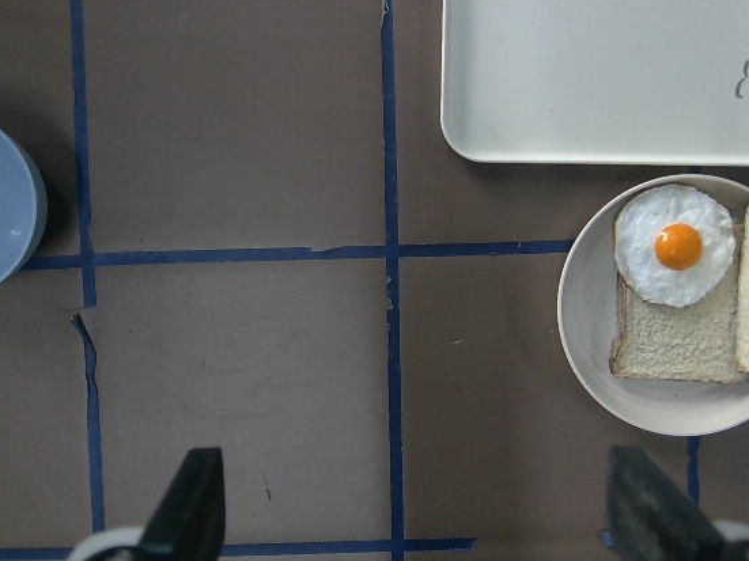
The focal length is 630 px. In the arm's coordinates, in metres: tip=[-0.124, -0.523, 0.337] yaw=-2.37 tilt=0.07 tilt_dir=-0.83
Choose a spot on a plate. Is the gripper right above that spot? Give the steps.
Plate: at (676, 408)
Spot straight below the gripper: (376, 293)
Error right in the picture ~ 0.235 m
Error up in the picture ~ -0.091 m
Picture right, in the arm's axes = (cos(yaw), sin(yaw)) = (cos(-2.37), sin(-2.37)) = (-0.717, -0.697)
Picture up, in the arm's axes = (-sin(yaw), cos(yaw)) = (0.697, -0.717)
Move = error right * picture right + error up * picture up = 0.235 * (-0.717, -0.697) + (-0.091) * (0.697, -0.717) = (-0.232, -0.099) m
Target = tip + move = (-0.124, -0.523) + (-0.232, -0.099) = (-0.356, -0.622) m
Distance to move = sqrt((-0.232)**2 + (-0.099)**2) = 0.252 m
Lined up (within 0.02 m)? 0.252 >= 0.02, so no
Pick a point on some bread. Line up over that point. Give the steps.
Bread: at (664, 342)
Spot straight below the gripper: (376, 293)
Error right in the picture ~ 0.221 m
Error up in the picture ~ -0.038 m
Picture right, in the arm's axes = (cos(yaw), sin(yaw)) = (cos(-2.37), sin(-2.37)) = (-0.717, -0.697)
Picture up, in the arm's axes = (-sin(yaw), cos(yaw)) = (0.697, -0.717)
Move = error right * picture right + error up * picture up = 0.221 * (-0.717, -0.697) + (-0.038) * (0.697, -0.717) = (-0.185, -0.127) m
Target = tip + move = (-0.124, -0.523) + (-0.185, -0.127) = (-0.309, -0.650) m
Distance to move = sqrt((-0.185)**2 + (-0.127)**2) = 0.224 m
Lined up already (within 0.02 m)? 0.224 >= 0.02, so no
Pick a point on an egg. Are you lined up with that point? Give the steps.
Egg: at (673, 231)
Spot straight below the gripper: (376, 293)
Error right in the picture ~ 0.219 m
Error up in the picture ~ 0.049 m
Picture right, in the arm's axes = (cos(yaw), sin(yaw)) = (cos(-2.37), sin(-2.37)) = (-0.717, -0.697)
Picture up, in the arm's axes = (-sin(yaw), cos(yaw)) = (0.697, -0.717)
Move = error right * picture right + error up * picture up = 0.219 * (-0.717, -0.697) + 0.049 * (0.697, -0.717) = (-0.123, -0.188) m
Target = tip + move = (-0.124, -0.523) + (-0.123, -0.188) = (-0.247, -0.711) m
Distance to move = sqrt((-0.123)**2 + (-0.188)**2) = 0.225 m
Lined up (within 0.02 m)? 0.225 >= 0.02, so no
